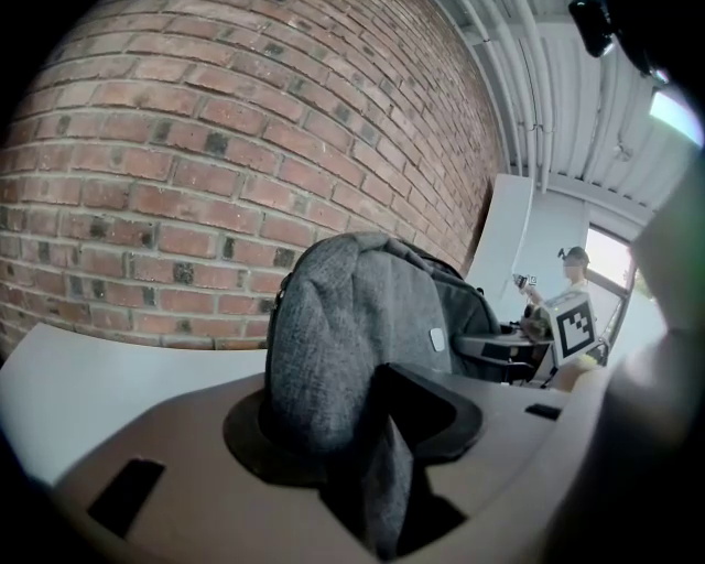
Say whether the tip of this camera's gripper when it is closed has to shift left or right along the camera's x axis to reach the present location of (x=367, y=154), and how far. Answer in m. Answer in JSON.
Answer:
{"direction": "right", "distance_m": 0.030}

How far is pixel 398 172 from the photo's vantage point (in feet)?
1.43

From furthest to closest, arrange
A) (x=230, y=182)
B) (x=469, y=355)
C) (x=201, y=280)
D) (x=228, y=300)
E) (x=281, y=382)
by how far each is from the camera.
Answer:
(x=228, y=300) > (x=201, y=280) > (x=230, y=182) > (x=469, y=355) > (x=281, y=382)

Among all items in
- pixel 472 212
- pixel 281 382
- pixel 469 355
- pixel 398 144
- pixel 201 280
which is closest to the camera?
pixel 281 382

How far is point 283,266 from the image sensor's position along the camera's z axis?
35.2 cm

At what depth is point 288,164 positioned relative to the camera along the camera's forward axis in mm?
274

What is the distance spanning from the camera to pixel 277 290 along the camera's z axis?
363 mm

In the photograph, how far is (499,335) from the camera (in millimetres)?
171

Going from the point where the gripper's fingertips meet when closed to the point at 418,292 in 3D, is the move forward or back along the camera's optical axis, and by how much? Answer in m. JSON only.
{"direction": "forward", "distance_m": 0.026}

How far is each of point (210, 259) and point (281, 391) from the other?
317 millimetres

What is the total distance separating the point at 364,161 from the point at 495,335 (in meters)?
0.45

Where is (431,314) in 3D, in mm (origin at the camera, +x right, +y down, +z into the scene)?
(72, 31, 142)

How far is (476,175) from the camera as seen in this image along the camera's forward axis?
770mm

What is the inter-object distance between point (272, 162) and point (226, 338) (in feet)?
1.29

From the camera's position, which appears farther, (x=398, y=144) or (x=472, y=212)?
(x=472, y=212)

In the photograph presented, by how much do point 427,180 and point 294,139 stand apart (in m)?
0.48

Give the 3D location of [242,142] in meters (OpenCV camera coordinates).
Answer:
(-0.193, -0.245, 0.211)

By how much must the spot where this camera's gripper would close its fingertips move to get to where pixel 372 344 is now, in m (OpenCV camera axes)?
(0.005, -0.014, -0.011)

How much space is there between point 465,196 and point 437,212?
33.1 centimetres

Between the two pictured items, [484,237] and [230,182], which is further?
[484,237]

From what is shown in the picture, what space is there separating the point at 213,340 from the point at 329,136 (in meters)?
0.53

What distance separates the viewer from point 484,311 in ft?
0.58

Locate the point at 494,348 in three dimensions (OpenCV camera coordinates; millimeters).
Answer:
(170, 81, 155)

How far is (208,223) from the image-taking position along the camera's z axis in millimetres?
233

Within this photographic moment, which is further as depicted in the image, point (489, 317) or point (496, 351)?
point (489, 317)

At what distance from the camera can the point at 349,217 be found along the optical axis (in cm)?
40.4

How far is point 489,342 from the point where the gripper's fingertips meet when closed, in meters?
0.17
